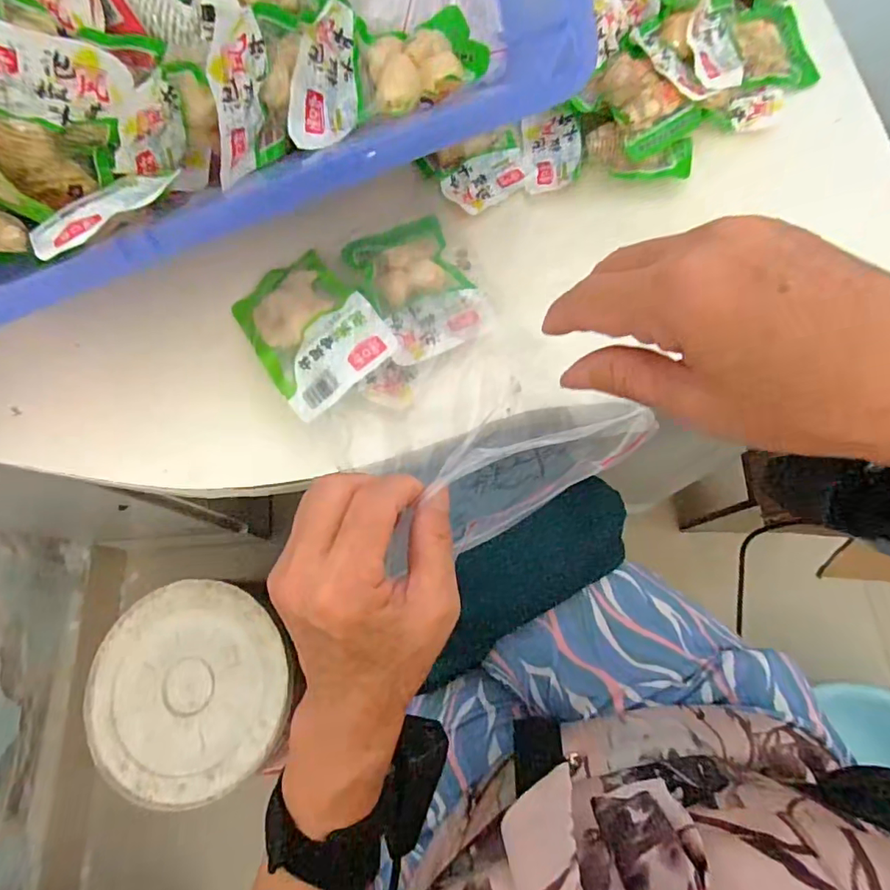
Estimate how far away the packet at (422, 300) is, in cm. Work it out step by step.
Opposite edges: (386, 231), (447, 352)
Actual span ≈ 10.0 cm
Span in pixels = √((447 - 386)² + (352 - 231)²) = 136 px
Focal length ≈ 510 px
Depth = focal length × actual span / span in pixels = 510 × 10.0 / 136 = 37.5 cm
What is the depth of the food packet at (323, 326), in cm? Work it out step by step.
Opposite edges: (267, 272), (355, 386)
Actual span ≈ 10.1 cm
Span in pixels = √((355 - 267)² + (386 - 272)²) = 144 px
Depth = focal length × actual span / span in pixels = 510 × 10.1 / 144 = 35.8 cm
